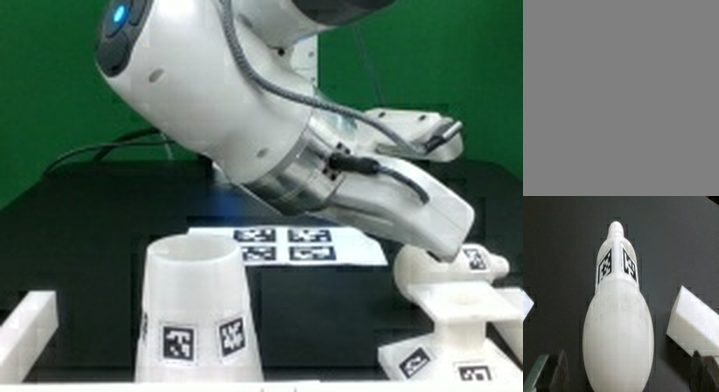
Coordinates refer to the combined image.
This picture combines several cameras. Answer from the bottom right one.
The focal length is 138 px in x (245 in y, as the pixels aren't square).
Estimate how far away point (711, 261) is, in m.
0.200
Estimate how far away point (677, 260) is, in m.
0.197
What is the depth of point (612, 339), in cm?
9.5
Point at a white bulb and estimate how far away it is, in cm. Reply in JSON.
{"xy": [619, 327], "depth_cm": 9.5}
